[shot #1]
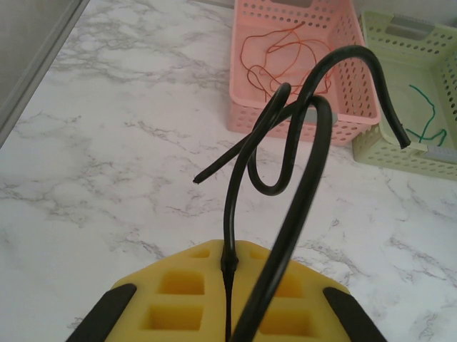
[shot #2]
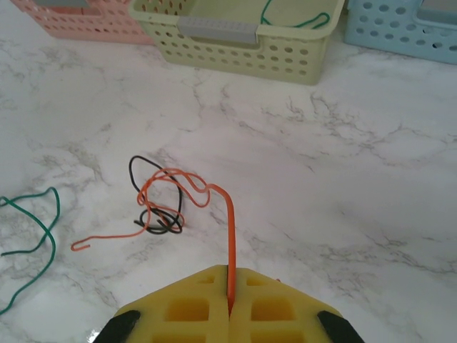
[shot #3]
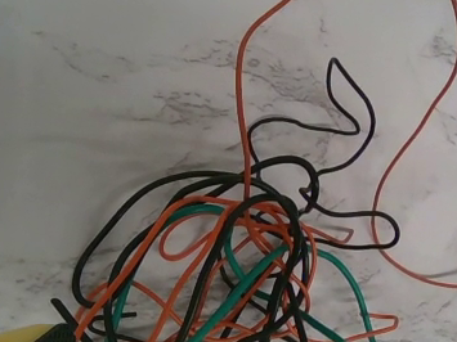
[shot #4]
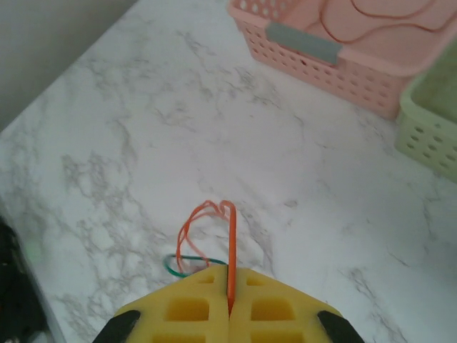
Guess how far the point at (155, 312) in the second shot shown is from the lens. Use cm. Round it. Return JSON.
{"estimate_cm": 6}
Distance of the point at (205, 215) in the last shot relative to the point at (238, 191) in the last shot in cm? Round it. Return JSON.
{"estimate_cm": 4}
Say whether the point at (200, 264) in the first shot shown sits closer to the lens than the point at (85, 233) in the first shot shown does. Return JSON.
{"estimate": true}
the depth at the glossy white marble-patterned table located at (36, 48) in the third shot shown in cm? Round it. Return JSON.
{"estimate_cm": 19}
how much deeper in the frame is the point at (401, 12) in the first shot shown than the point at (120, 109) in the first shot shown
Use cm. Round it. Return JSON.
{"estimate_cm": 15}
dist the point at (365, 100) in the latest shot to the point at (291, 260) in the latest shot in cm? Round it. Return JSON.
{"estimate_cm": 17}
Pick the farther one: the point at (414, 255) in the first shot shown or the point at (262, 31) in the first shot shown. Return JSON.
{"estimate": "point at (262, 31) in the first shot shown"}
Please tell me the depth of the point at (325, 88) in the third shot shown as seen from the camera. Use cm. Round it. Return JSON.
{"estimate_cm": 24}
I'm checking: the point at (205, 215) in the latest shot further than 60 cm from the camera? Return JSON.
{"estimate": false}
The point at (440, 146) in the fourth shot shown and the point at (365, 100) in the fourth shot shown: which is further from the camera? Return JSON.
{"estimate": "point at (365, 100) in the fourth shot shown"}
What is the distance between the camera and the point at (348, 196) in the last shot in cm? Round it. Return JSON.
{"estimate_cm": 27}
